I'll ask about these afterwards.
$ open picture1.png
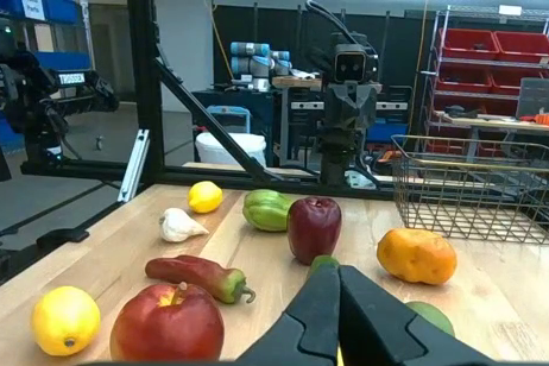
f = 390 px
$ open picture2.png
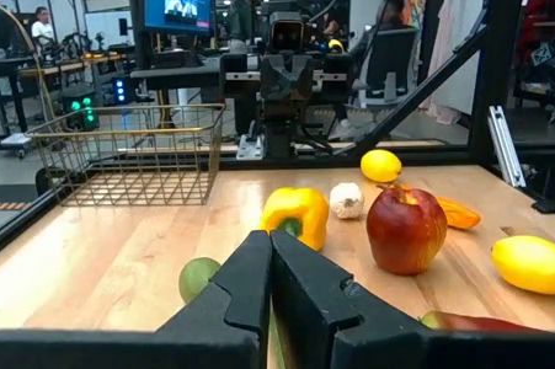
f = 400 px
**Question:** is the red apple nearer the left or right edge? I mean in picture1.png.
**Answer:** left

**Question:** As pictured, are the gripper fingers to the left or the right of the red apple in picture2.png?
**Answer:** left

